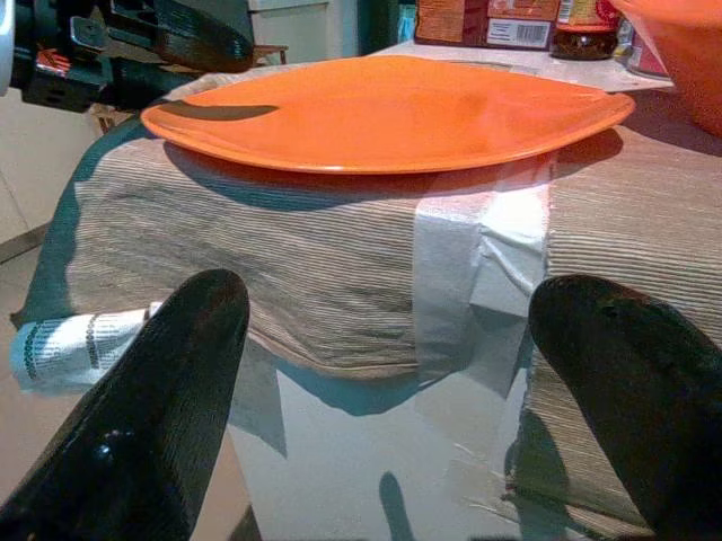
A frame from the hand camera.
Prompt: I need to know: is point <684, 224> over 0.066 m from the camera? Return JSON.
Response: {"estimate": true}

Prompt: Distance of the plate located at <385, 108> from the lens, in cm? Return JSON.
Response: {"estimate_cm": 27.6}

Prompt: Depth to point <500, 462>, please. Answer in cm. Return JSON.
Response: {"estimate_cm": 24.2}

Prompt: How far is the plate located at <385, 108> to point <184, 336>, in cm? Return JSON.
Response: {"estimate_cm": 23.4}

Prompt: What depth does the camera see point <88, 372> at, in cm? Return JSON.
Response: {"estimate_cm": 26.3}

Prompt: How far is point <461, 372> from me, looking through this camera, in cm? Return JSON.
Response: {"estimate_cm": 22.0}

